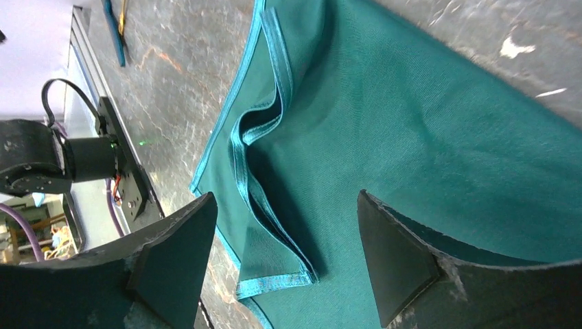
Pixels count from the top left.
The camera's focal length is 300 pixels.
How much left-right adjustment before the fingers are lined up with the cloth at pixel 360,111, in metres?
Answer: About 0.042 metres to the right.
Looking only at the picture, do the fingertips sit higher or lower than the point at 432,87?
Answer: In the picture, the fingertips appear lower than the point at 432,87.
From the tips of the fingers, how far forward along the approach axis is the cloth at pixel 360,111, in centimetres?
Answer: About 4.9 centimetres along the axis.
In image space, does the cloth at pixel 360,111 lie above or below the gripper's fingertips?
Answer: In the shot, the cloth at pixel 360,111 is above the gripper's fingertips.
